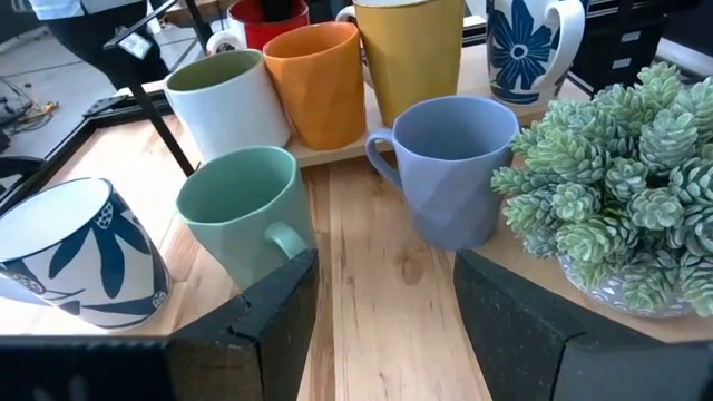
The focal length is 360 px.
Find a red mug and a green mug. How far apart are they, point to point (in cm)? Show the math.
Red mug: pixel (248, 33), depth: about 37.8 cm
Green mug: pixel (259, 218), depth: about 23.0 cm
Offset across the image: about 19.6 cm
Depth offset = 37.8 - 23.0 = 14.8 cm
Total distance = sqrt(offset across the image^2 + depth offset^2) = sqrt(19.6^2 + 14.8^2) = 24.6 cm
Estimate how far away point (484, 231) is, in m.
0.285
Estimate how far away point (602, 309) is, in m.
0.241
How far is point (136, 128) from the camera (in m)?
0.599
